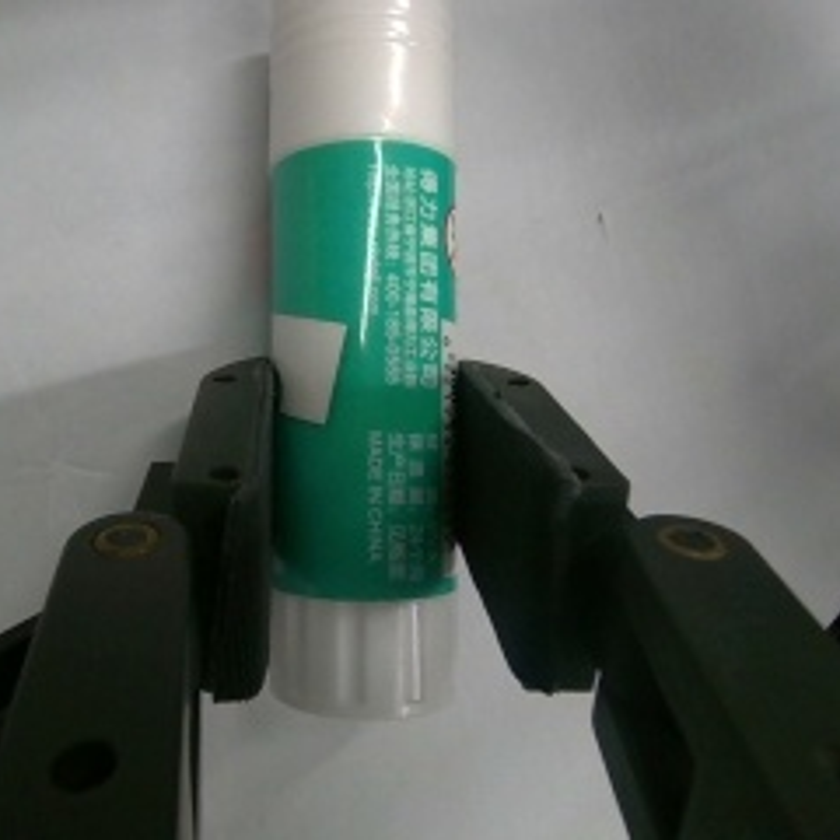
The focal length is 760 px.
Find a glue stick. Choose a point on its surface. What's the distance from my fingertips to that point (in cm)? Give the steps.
Where the fingertips would meet: at (379, 433), depth ~ 11.2 cm
Glue stick: at (358, 54), depth ~ 8.5 cm
Forward = object depth - fingertip depth = 8.5 - 11.2 = -2.7 cm
Right of the fingertips ~ -0.5 cm
Down from the fingertips ~ -4.3 cm
Total distance = sqrt(forward**2 + right**2 + down**2) = sqrt((-2.7)**2 + (-0.5)**2 + (-4.3)**2) = 5.1 cm
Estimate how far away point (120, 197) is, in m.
0.10
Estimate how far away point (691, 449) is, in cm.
17.0
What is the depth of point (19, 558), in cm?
9.5
